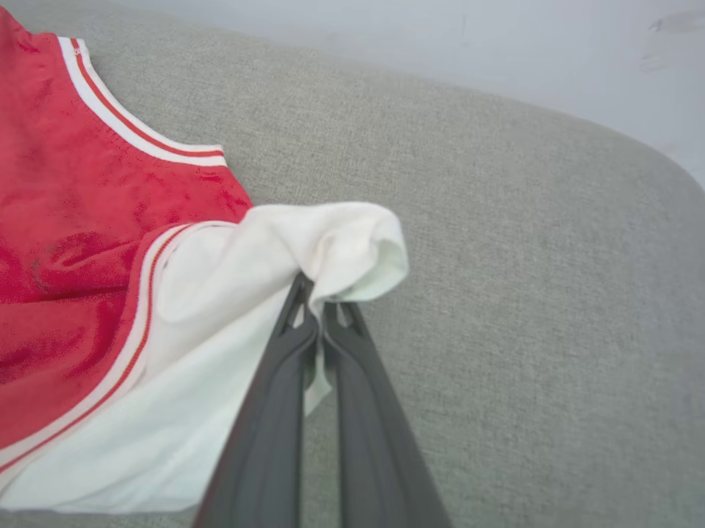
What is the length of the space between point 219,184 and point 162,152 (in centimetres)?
4.3

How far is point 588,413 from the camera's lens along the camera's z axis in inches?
6.65

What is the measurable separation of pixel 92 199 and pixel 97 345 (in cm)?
7.8

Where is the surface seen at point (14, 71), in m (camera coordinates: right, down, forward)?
(-0.204, -0.117, 0.188)

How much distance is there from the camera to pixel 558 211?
0.736 feet

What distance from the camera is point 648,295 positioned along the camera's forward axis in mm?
210

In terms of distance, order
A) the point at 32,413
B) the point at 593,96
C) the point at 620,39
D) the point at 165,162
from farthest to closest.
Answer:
the point at 593,96
the point at 620,39
the point at 165,162
the point at 32,413

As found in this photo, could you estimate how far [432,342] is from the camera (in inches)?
6.55

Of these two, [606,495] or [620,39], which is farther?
[620,39]

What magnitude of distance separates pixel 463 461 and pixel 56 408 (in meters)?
0.154

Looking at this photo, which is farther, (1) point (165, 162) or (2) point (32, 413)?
(1) point (165, 162)

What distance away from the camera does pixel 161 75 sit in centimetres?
22.1

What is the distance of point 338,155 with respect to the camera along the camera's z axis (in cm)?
21.0

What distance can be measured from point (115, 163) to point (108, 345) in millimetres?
103

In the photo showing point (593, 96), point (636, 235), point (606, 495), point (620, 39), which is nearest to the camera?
point (606, 495)

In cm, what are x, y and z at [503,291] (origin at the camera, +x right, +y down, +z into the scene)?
(7.5, 1.4, 18.7)

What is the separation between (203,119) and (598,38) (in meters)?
0.422

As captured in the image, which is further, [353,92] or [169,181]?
[353,92]

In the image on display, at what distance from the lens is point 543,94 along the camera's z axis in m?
0.450

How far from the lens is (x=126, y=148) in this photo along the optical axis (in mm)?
181

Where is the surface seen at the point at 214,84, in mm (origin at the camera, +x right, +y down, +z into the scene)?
(-91, -118, 224)

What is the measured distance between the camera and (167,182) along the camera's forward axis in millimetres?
173

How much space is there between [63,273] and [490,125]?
26.5 centimetres
